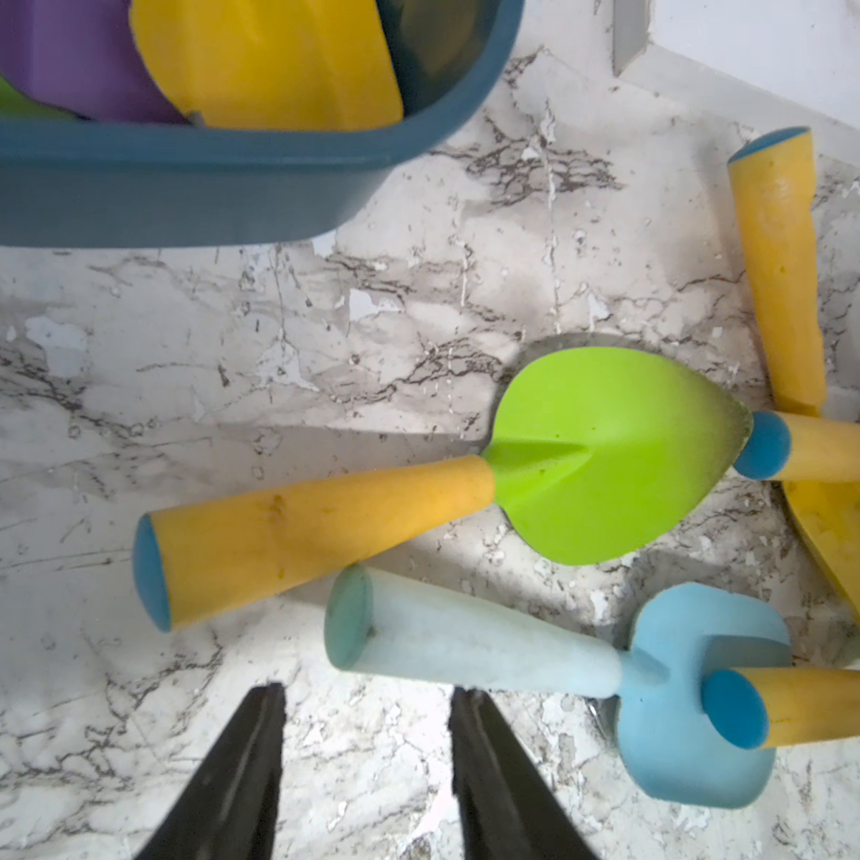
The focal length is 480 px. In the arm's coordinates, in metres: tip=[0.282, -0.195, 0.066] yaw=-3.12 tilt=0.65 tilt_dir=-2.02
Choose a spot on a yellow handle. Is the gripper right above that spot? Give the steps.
Yellow handle: at (251, 545)
Going straight down, the gripper lands at: (326, 659)
Offset right in the picture ≈ -0.020 m
Offset up in the picture ≈ 0.029 m
Picture right, in the arm's axes = (cos(yaw), sin(yaw)) = (cos(-3.12), sin(-3.12)) = (-1.000, -0.022)
Picture up, in the arm's axes = (-sin(yaw), cos(yaw)) = (0.022, -1.000)
Move = offset right × picture right + offset up × picture up = -0.020 × (-1.000, -0.022) + 0.029 × (0.022, -1.000) = (0.021, -0.029) m
Goal = tip + move = (0.282, -0.195) + (0.021, -0.029) = (0.303, -0.224) m
Length of the move = √(0.021² + (-0.029)²) = 0.036 m
Lined up (within 0.02 m)? 0.036 ≥ 0.02, so no
